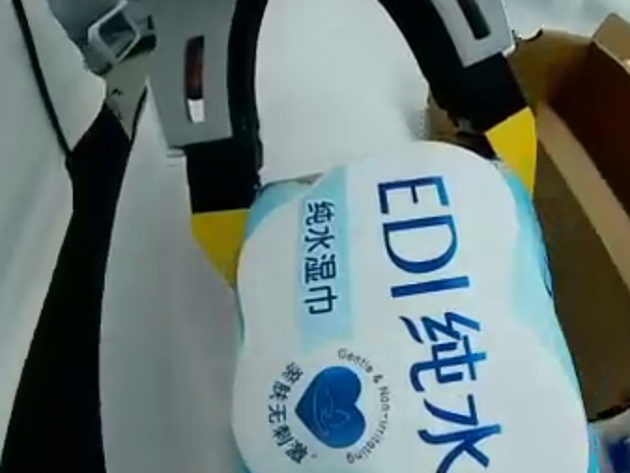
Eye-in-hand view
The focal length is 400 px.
- Not the pixel distance, the real one: how far is the pack at pixel (406, 395) from the spot at pixel (395, 378) in mm? Roughly is fine.
- 4 mm
- The spot at pixel (352, 455) vs the spot at pixel (143, 301), which is nearer the lens?
- The spot at pixel (352, 455)
- Could you estimate how far the spot at pixel (217, 427) is from the camera in mm? Roughly is fine.
- 199 mm
- If you measured straight from the spot at pixel (494, 81) to the spot at pixel (460, 73) with a ruler, what would you get in mm? Roughly is fine.
- 12 mm
- How far is the spot at pixel (395, 378) from where the picture was taken in mm? Roughly is fine.
- 71 mm
- which one is more distant the pack at pixel (406, 395) or the spot at pixel (494, 81)
- The spot at pixel (494, 81)
- Tell me the distance between the camera and the spot at pixel (460, 73). (in mm) Roughly is fine.
- 114 mm
- Not the pixel distance, the real one: how far is the spot at pixel (352, 455) from the spot at pixel (143, 301) in mm? Roughly is fine.
- 224 mm
